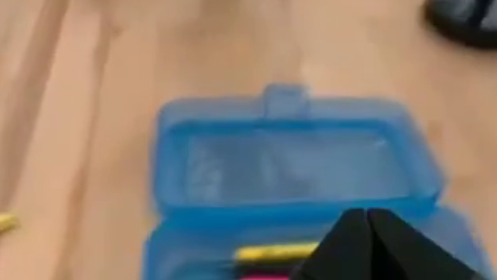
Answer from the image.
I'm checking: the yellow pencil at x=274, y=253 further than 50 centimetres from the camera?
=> no
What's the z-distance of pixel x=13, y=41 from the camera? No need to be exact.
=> about 51 centimetres
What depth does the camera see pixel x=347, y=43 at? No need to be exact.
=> about 54 centimetres
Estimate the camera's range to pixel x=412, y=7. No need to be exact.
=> about 60 centimetres
